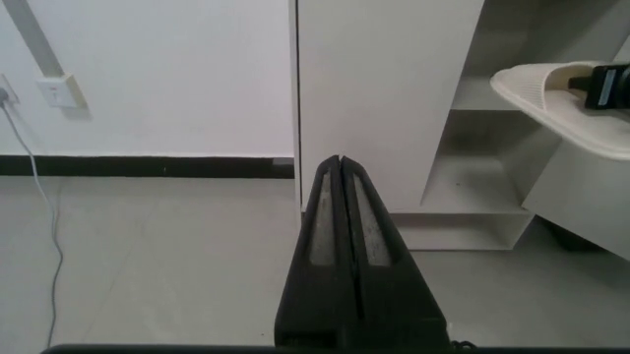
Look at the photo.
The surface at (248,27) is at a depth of sixty-two centimetres.
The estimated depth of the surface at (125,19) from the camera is sixty-one centimetres.
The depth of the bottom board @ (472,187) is sixty-five centimetres.
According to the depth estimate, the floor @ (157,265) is sixty-six centimetres from the camera.
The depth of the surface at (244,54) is sixty-five centimetres.
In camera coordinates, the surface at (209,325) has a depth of fifty-eight centimetres.
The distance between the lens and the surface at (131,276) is sixty-five centimetres.
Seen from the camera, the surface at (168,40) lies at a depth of sixty-four centimetres.
